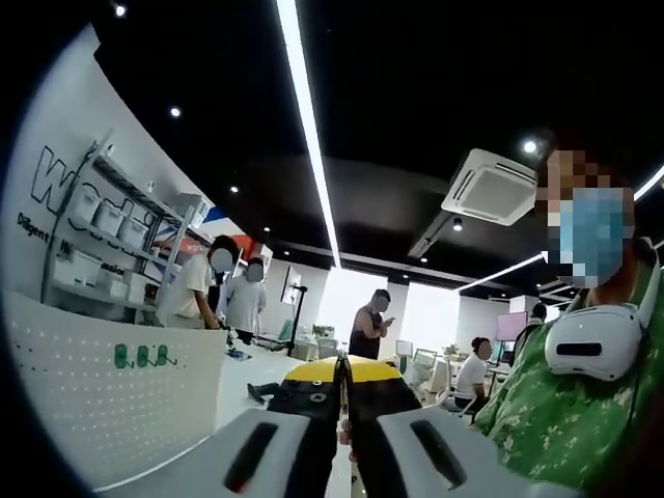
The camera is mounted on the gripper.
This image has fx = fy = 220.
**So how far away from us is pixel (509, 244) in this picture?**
3.28 metres

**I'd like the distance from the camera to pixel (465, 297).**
5.87 metres

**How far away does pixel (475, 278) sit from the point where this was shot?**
4.86 metres

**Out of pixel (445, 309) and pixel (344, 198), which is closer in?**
pixel (344, 198)

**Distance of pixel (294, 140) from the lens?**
2.30 metres

